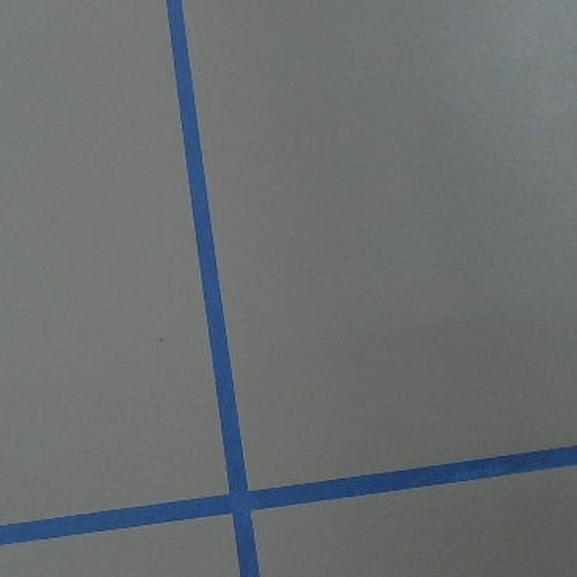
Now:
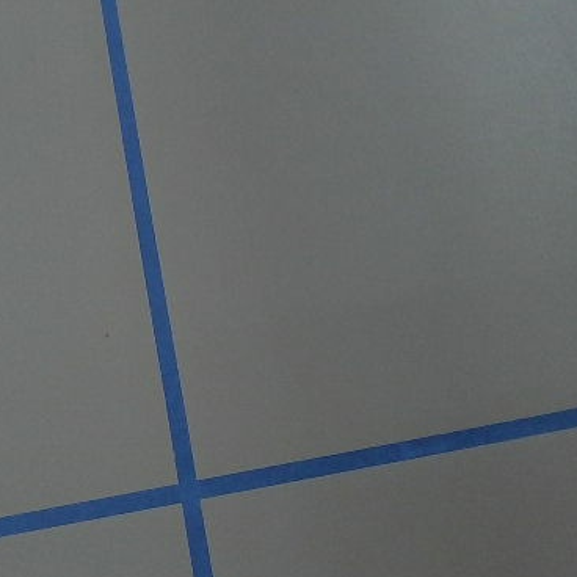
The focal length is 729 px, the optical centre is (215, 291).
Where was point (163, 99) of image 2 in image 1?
[226, 103]
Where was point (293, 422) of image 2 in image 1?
[348, 437]
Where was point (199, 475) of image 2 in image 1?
[251, 486]
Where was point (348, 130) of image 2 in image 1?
[413, 144]
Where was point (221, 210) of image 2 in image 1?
[281, 219]
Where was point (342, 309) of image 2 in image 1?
[401, 325]
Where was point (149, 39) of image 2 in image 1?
[214, 42]
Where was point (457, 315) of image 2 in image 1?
[517, 337]
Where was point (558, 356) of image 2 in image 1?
out of view
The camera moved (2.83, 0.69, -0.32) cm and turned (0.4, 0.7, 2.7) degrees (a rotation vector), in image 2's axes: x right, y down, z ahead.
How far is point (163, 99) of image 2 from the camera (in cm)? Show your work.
In image 1: (226, 103)
Lens distortion: small
Without the rotation = (226, 103) rotated by (-0.4, -0.7, -2.7) degrees = (208, 108)
Parallax in x = 208 - 163 = 45 px
Pixels from centre = 208 - 215 = -7 px
Depth = (focal length × move right - pixels from centre × move ahead) / parallax = (729 × 2.83 - (-7) × (-0.32)) / 45 = (2063.07 - 2.24) / 45 = 2060.83 / 45 = 45.8 cm
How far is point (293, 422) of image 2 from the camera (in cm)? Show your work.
In image 1: (348, 437)
Lens distortion: small
Without the rotation = (348, 437) rotated by (-0.4, -0.7, -2.7) degrees = (346, 436)
Parallax in x = 346 - 293 = 53 px
Pixels from centre = 346 - 215 = 131 px
Depth = (focal length × move right - pixels from centre × move ahead) / parallax = (729 × 2.83 - 131 × (-0.32)) / 53 = (2063.07 - (-41.92)) / 53 = 2104.99 / 53 = 39.7 cm
